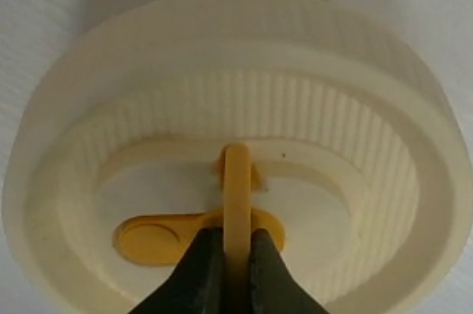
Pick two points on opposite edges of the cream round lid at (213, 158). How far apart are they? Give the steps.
Actual size ~ 10.1 cm
Edge pixels: (10, 157), (469, 160)
Apparent size = sqrt((469 - 10)**2 + (160 - 157)**2) = 459 px
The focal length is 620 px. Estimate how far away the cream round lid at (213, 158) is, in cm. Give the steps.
Depth = focal length * actual size / apparent size = 620 * 10.1 / 459 = 13.6 cm
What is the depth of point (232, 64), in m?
0.119
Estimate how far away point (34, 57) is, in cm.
18.4
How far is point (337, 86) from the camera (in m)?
0.125
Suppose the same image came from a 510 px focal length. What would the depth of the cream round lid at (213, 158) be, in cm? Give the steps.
Depth = focal length * actual size / apparent size = 510 * 10.1 / 459 = 11.2 cm
